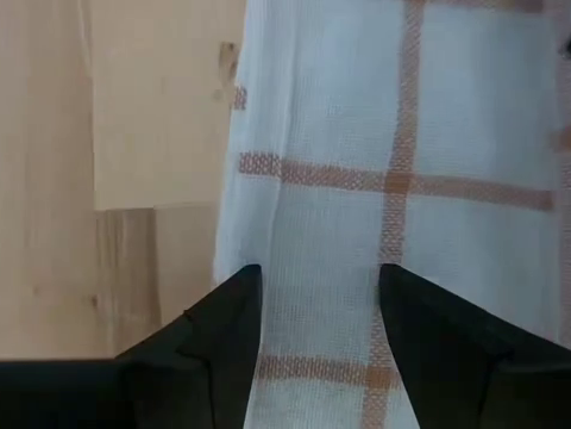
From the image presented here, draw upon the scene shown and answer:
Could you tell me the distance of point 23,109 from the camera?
11.6 cm

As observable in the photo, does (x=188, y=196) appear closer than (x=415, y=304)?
No

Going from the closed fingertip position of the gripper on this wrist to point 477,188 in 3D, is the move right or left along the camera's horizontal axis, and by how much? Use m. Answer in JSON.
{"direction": "right", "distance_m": 0.039}

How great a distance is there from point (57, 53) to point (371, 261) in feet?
0.365

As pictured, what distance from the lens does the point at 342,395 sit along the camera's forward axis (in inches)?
3.88

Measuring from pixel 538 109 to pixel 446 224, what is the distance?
0.040m

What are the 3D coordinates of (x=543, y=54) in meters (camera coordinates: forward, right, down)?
(0.102, 0.069, -0.043)

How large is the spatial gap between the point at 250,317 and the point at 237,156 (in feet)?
0.135

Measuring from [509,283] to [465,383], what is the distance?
4.6 cm

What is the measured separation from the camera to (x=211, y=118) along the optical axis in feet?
0.369

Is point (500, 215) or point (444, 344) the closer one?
point (444, 344)

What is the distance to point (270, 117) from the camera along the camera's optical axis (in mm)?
101

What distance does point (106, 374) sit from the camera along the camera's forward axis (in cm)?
3.4

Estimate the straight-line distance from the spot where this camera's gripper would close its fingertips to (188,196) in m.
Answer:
0.047

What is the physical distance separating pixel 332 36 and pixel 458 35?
0.034m

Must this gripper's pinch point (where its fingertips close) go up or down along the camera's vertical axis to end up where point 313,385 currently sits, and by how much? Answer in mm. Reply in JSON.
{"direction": "down", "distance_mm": 24}

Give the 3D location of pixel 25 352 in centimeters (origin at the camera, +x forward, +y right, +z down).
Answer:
(11.1, -7.5, 4.0)

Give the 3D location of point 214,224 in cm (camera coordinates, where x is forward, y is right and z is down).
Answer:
(11.0, -2.0, 0.3)

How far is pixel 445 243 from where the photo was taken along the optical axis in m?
0.100

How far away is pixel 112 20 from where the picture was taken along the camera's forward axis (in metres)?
0.117

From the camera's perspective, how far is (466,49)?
0.103 m

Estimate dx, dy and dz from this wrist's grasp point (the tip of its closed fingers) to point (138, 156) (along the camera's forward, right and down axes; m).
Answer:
(0.004, -0.054, -0.037)

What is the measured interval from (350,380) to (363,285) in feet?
0.081

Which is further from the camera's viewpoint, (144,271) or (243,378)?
(144,271)

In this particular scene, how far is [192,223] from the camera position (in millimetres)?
110
